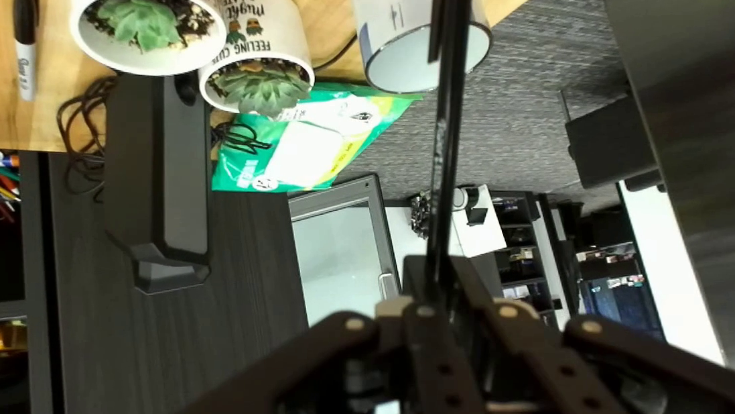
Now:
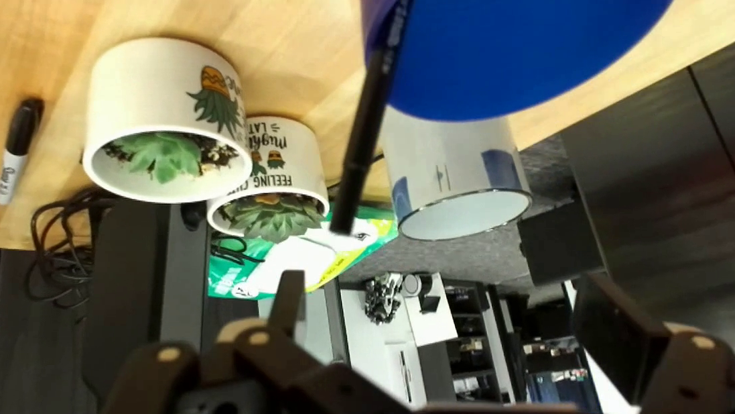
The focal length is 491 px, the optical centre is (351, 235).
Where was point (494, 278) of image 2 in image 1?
[544, 186]
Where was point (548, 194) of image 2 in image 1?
[600, 92]
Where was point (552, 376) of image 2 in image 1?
[608, 282]
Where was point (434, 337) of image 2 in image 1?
[482, 248]
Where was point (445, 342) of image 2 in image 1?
[494, 253]
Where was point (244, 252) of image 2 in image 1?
[254, 140]
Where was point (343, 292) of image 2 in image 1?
[388, 210]
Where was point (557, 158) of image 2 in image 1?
[608, 50]
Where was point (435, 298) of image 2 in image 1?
[483, 210]
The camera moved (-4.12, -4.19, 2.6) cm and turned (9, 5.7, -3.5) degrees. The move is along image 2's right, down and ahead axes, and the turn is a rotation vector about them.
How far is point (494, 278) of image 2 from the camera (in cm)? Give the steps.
Same point in image 1: (544, 186)
Lens distortion: small
With the camera's turn undone = (544, 186) rotated by (-9, -5.7, 3.5) degrees = (489, 274)
Parallax in x = 489 - 494 = -5 px, too small to triangulate
Estimated depth ≈ 552.0 cm
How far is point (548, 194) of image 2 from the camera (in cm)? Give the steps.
Same point in image 1: (600, 92)
Lens distortion: small
With the camera's turn undone = (600, 92) rotated by (-9, -5.7, 3.5) degrees = (540, 190)
Parallax in x = 540 - 548 = -8 px, too small to triangulate
Estimated depth ≈ 355.3 cm
